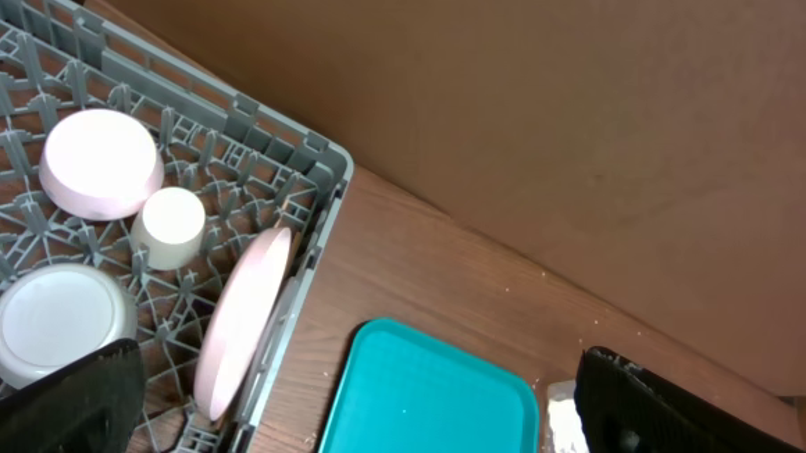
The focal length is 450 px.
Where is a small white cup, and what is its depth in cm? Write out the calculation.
Location: (168, 224)
Edges: (132, 228), (203, 228)
Span in pixels = 203 - 132 = 71 px
Actual span ~ 6.8 cm
Distance = focal length * actual span / span in pixels = 450 * 6.8 / 71 = 43.1 cm
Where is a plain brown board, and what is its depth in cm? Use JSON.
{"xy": [563, 89], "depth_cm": 44.7}
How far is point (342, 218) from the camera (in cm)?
65.1
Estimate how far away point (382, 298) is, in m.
0.629
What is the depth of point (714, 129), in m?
0.432
